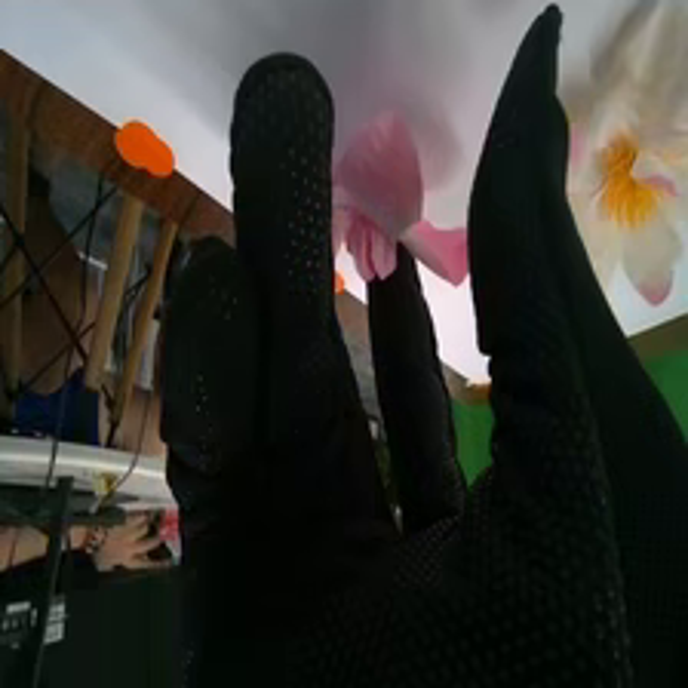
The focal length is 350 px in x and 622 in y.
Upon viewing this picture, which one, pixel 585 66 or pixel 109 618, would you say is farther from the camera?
pixel 109 618

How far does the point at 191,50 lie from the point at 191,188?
0.146 feet

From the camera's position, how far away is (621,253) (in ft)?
0.439

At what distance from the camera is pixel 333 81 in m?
0.118

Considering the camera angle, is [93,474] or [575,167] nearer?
[575,167]

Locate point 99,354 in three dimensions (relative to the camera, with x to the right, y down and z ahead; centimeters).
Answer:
(-45.0, 1.3, 62.5)

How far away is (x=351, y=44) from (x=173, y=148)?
73mm

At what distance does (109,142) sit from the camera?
0.130m

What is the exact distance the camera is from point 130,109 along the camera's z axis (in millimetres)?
121

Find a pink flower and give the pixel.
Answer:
[382, 173]

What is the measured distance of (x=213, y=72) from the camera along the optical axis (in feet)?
0.371

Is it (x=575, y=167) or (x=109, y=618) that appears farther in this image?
(x=109, y=618)

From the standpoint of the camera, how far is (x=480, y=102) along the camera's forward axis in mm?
126

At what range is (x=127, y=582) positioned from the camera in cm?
64.2

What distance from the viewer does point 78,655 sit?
56.1 cm

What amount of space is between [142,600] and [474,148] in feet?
2.482

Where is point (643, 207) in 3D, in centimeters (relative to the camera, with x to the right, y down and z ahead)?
(10.8, -2.8, 12.5)

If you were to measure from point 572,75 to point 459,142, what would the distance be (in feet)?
0.127
